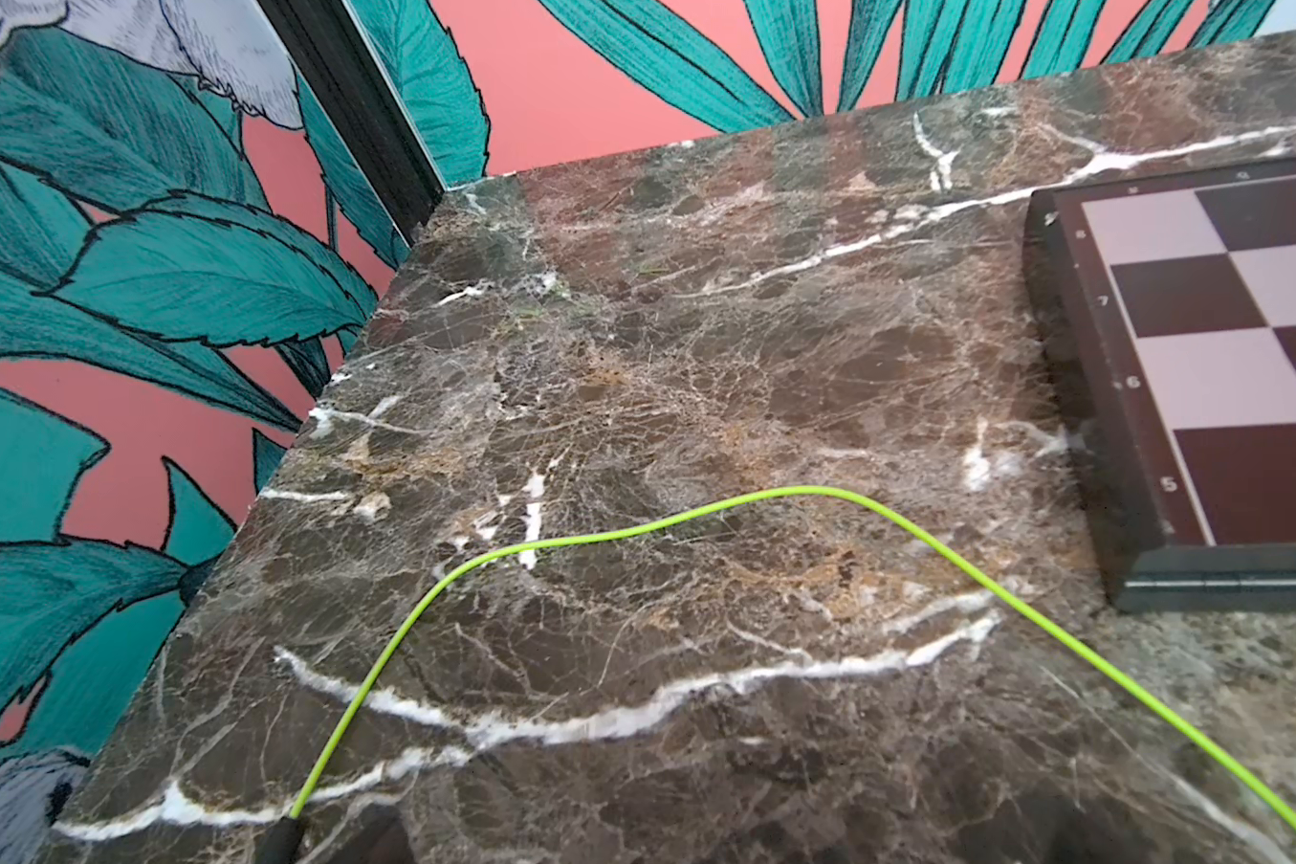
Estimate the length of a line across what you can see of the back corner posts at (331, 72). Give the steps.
Actual size: about 4.1 cm
Edges: (310, 86), (372, 48)
Size in the image = sqrt((372 - 310)^2 + (86 - 48)^2) = 73 px
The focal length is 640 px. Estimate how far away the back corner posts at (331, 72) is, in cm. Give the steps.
Depth = focal length * actual size / size in the image = 640 * 4.1 / 73 = 35.9 cm
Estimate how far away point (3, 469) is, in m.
0.230
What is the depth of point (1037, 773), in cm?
14.5
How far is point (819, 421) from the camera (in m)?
0.222
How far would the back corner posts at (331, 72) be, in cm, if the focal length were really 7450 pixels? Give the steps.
Depth = focal length * actual size / size in the image = 7450 * 4.1 / 73 = 418.4 cm
